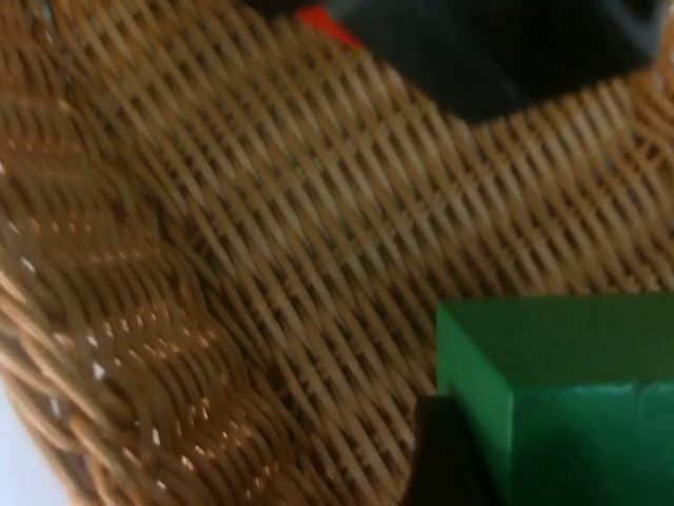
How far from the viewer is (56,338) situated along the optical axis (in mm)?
120

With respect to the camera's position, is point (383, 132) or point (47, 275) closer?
point (47, 275)

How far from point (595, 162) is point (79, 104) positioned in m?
0.144

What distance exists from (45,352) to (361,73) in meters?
0.114

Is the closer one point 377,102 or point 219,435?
point 219,435

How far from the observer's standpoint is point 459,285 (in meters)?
0.175

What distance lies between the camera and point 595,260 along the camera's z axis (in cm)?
17.6

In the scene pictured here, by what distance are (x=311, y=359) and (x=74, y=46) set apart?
0.110 m

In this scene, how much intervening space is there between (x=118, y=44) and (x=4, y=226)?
7.9cm

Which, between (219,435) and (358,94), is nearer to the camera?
(219,435)

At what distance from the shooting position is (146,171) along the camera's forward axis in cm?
17.7

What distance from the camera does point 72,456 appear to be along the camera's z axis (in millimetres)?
116

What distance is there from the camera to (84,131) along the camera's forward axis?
178mm

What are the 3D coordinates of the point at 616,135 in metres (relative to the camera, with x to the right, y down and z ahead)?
(0.077, -0.036, 0.182)

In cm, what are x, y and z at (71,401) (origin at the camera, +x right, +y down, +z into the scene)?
(-4.9, 2.4, 11.7)

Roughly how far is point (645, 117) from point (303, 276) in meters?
0.105

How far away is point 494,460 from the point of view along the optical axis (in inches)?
3.70

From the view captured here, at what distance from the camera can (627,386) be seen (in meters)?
0.088

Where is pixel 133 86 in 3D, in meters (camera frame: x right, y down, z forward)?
(-0.058, -0.050, 0.182)

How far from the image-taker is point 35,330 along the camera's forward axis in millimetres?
119

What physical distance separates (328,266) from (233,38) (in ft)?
0.234
